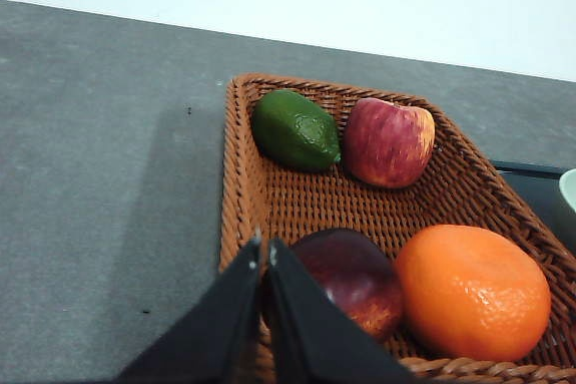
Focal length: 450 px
Q1. How long is it, the dark green avocado-like fruit at column 296, row 130? No need to be exact.
A1. About 83 mm.

Q2. Estimate the camera's range to the dark red plum-like fruit at column 352, row 276. No need to be exact.
A2. About 208 mm.

Q3. Distance of the red-yellow apple at column 390, row 141 relative to the dark red plum-like fruit at column 352, row 276? No need to be exact.
A3. About 157 mm.

Q4. I'm curious how wide the dark green avocado-like fruit at column 296, row 130 is. No need to be exact.
A4. About 59 mm.

Q5. depth check: the red-yellow apple at column 390, row 141 vs the orange mandarin at column 474, row 293, which is farther
A5. The red-yellow apple.

